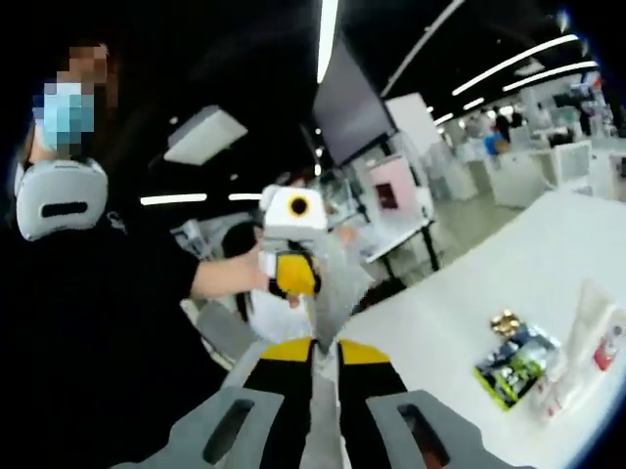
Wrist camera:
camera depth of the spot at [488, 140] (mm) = 1898
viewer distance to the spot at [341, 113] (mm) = 664
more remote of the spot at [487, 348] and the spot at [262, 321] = spot at [262, 321]
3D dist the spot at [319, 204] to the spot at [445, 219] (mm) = 3206
